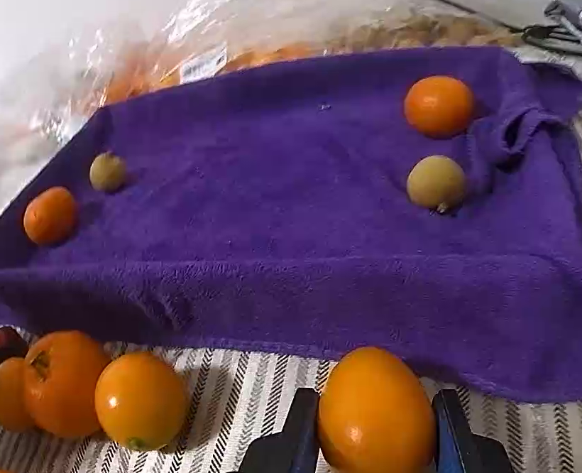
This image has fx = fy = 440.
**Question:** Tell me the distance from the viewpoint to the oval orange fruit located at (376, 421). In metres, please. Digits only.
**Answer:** 0.093

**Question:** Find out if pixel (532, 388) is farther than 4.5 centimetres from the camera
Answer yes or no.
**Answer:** yes

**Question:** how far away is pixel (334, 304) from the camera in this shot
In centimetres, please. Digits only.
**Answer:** 13.2

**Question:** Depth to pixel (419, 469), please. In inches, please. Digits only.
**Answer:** 3.6

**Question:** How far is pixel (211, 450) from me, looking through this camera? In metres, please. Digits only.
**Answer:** 0.133

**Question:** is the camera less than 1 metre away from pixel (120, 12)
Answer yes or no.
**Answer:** yes

